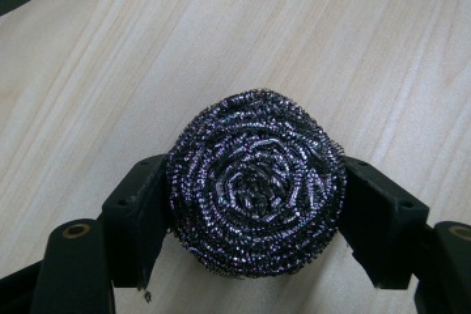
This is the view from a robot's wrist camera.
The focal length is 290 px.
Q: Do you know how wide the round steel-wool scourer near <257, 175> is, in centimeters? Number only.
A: 5
